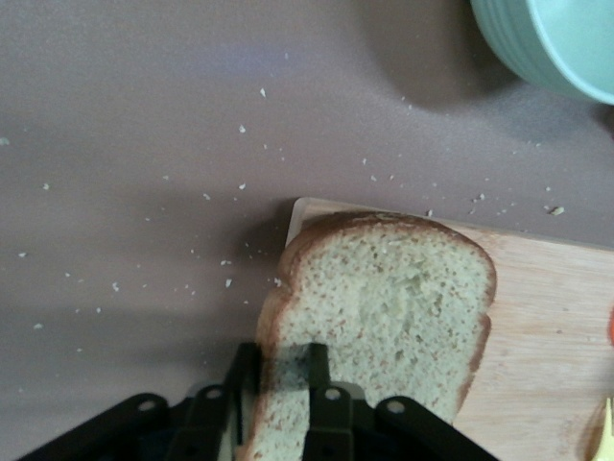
How far does the spot at pixel (399, 437) lie from the point of view of this shot?
10.0 centimeters.
Camera-to-spot at pixel (488, 376) range?
21.0 centimeters.
Is the spot at pixel (517, 174) less than 30 centimeters out from the lens? Yes or no?
Yes.
Can you tell how far the spot at pixel (95, 129) is from the camera?
13.9 centimeters.
Please report the distance between the lens and the spot at pixel (286, 444).
16.1 centimeters.
Determine whether the spot at pixel (170, 19) is located at a distance greater than 8 centimeters from the camera. Yes or no?
Yes.
Tell me if the spot at pixel (167, 233) is nearer to the camera than 8 centimeters. Yes or no?
No.
